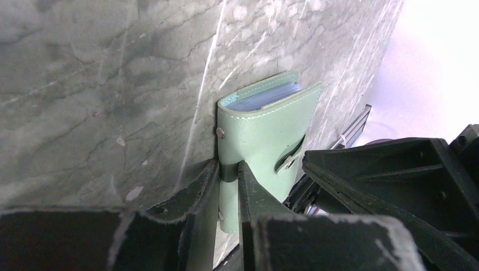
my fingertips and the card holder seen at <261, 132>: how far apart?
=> 3.1 cm
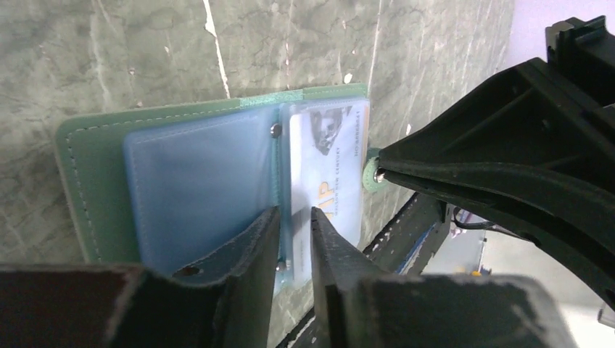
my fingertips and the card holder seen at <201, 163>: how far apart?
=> 5.5 cm
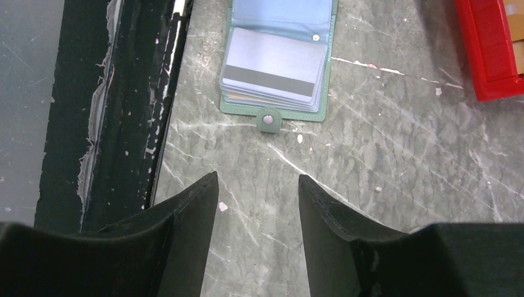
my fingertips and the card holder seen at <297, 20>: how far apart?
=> 17.7 cm
